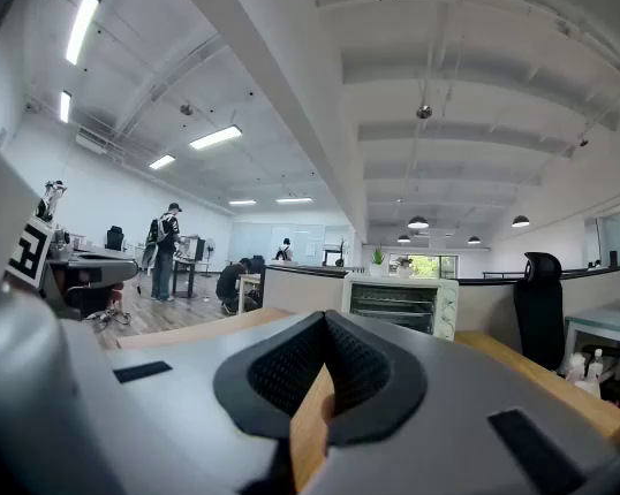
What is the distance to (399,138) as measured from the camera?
2.719 meters

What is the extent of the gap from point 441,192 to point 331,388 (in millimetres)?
5670

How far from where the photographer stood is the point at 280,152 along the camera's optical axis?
399.6 cm

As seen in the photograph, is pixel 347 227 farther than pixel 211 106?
Yes

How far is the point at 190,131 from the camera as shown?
3209mm

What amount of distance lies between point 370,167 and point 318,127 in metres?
3.247

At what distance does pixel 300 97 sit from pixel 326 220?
478.1cm

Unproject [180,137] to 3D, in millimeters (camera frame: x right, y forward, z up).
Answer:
(-3367, 3393, 2665)

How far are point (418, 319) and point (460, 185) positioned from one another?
514.8 cm

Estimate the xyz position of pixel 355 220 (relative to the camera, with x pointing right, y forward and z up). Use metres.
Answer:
(1.072, 3.977, 0.633)

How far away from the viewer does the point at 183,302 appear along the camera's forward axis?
2809 mm

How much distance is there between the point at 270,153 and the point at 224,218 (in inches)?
137.89

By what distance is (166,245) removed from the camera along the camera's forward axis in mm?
2795

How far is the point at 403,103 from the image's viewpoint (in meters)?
2.011

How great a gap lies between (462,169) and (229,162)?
6436mm

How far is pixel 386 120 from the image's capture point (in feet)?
8.157

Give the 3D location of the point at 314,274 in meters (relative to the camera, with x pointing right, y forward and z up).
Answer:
(0.022, 0.977, -0.152)

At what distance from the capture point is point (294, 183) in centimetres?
538.2

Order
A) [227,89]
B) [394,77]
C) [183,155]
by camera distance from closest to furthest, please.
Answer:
[394,77]
[227,89]
[183,155]

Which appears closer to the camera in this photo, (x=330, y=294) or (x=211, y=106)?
(x=330, y=294)

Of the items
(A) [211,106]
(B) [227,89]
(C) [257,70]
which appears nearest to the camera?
(C) [257,70]

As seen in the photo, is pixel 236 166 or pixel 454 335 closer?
pixel 454 335

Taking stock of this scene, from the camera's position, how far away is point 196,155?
423.6 centimetres
